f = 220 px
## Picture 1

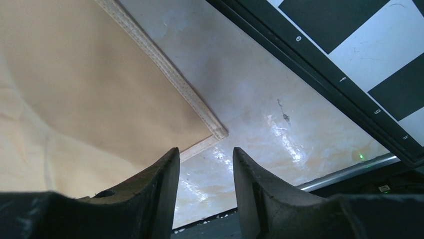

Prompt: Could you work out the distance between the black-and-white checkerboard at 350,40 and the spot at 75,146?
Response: 8.0 inches

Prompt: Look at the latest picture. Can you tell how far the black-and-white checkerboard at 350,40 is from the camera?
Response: 4.0 inches

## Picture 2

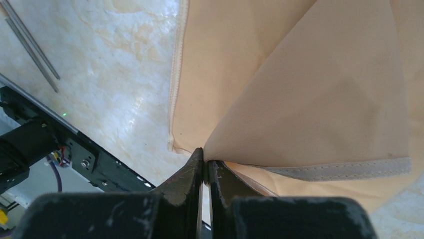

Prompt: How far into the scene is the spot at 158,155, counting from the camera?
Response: 12.3 inches

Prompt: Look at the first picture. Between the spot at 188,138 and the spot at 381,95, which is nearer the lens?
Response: The spot at 381,95

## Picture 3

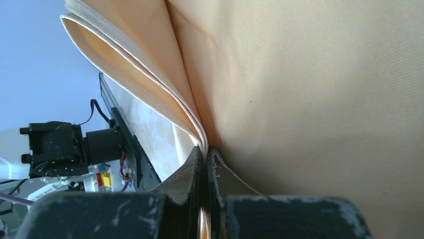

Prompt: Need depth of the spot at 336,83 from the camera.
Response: 3.0 inches

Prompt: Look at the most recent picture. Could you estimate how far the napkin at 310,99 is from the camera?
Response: 3.4 inches

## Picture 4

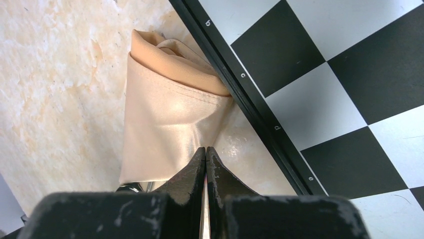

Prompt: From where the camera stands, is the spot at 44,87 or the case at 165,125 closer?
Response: The case at 165,125

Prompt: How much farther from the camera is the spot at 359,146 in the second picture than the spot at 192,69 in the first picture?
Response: 1.6 inches

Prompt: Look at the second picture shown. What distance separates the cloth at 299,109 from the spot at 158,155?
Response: 8.6 inches

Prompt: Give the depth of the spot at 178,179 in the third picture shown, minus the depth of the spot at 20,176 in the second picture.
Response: -9.1 inches

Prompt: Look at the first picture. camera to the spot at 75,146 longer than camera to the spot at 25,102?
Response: Yes

